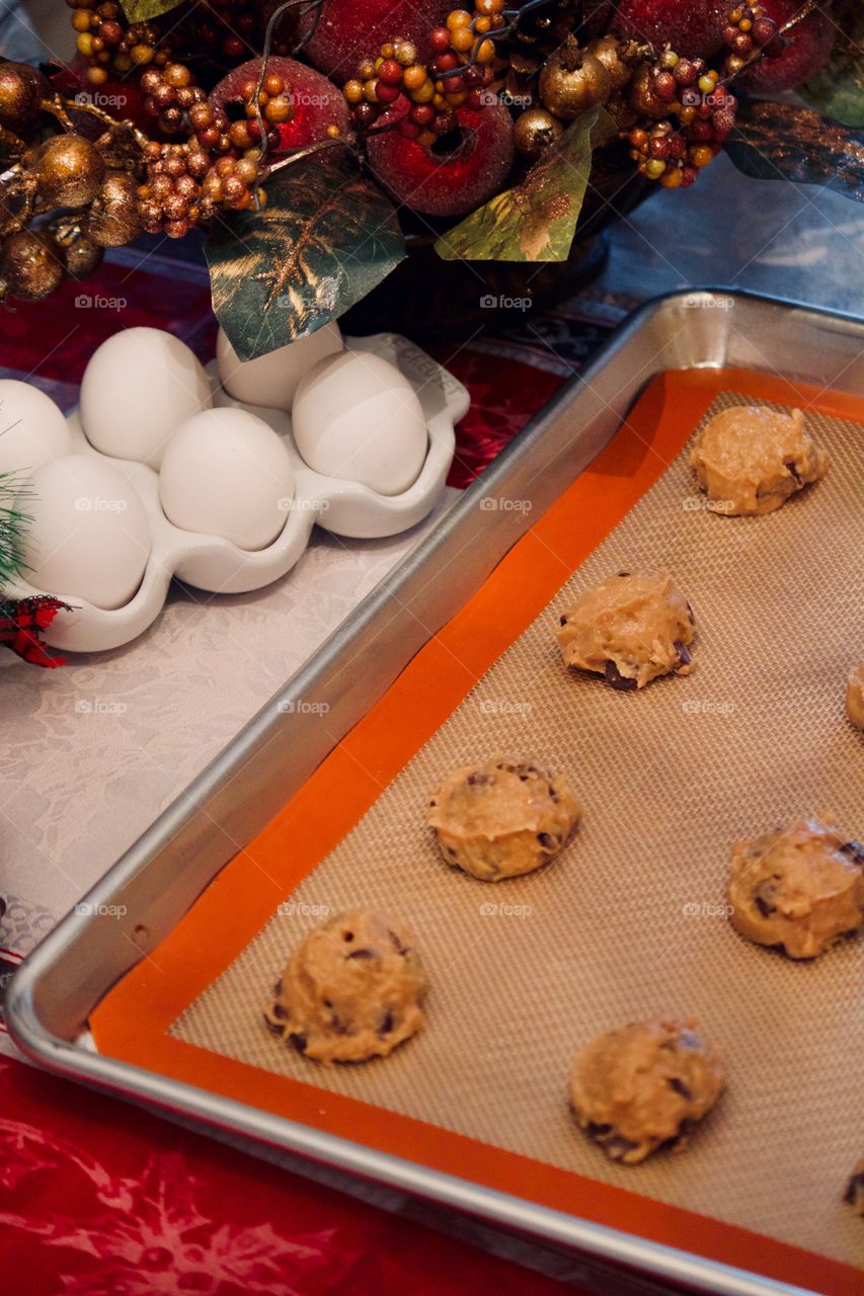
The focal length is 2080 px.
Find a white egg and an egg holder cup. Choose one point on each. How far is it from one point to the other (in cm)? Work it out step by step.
White egg: pixel (84, 532), depth ≈ 66.6 cm
Egg holder cup: pixel (300, 512), depth ≈ 70.8 cm
Gap across the image ≈ 6.7 cm
Depth gap = 70.8 - 66.6 = 4.2 cm
Total distance = √(gap across the image² + depth gap²) = √(6.7² + 4.2²) = 7.9 cm
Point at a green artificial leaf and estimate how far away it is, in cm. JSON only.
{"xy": [301, 251], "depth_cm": 67.8}
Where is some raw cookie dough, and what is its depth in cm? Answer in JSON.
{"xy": [349, 989], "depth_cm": 58.2}
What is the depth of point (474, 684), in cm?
67.0
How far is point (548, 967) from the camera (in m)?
0.601
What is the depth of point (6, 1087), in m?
0.605
